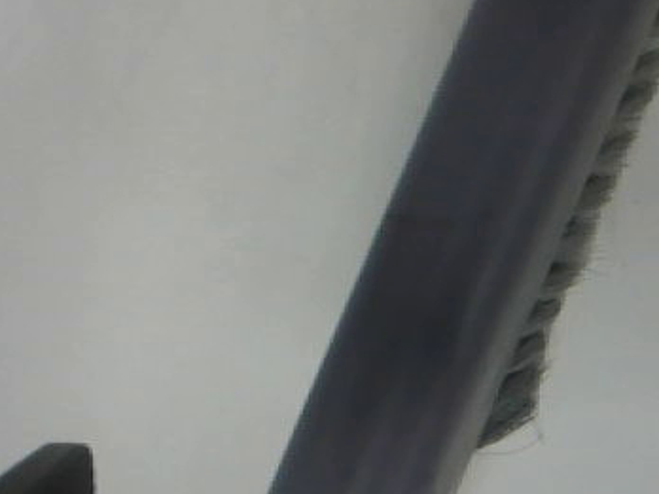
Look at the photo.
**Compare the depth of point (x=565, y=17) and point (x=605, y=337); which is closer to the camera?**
point (x=565, y=17)

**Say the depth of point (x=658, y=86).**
25.2 centimetres

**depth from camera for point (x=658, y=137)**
25.4 centimetres

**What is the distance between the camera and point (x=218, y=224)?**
27.4 centimetres

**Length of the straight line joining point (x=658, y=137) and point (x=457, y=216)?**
11.3 centimetres

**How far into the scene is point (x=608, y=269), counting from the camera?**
26.1 centimetres

